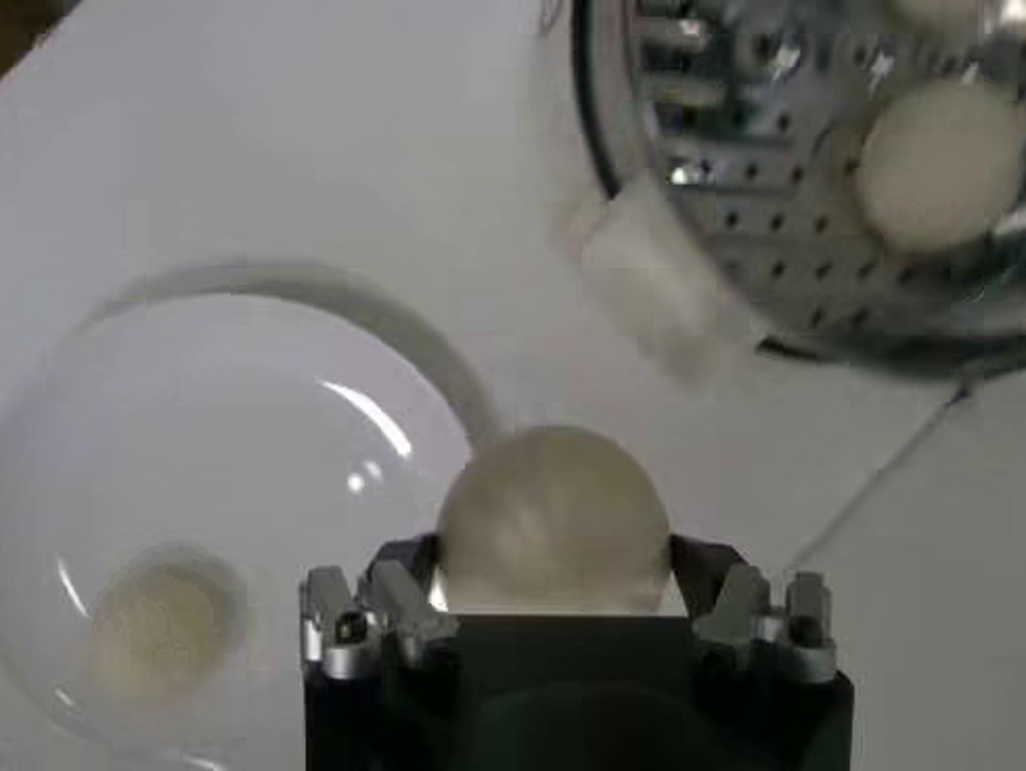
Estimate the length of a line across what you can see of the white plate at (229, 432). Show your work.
Real span ≈ 32.1 cm
Opposite edges: (38, 702), (337, 319)
Apparent span = √((337 − 38)² + (702 − 319)²) = 486 px
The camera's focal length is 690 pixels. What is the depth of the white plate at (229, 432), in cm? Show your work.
Depth = focal length × real span ÷ apparent span = 690 × 32.1 ÷ 486 = 45.6 cm
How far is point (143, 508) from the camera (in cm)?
44.2
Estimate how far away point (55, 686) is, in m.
0.448
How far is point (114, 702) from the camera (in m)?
0.460
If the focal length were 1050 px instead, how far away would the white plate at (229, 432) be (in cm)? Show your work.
Depth = focal length × real span ÷ apparent span = 1050 × 32.1 ÷ 486 = 69.4 cm
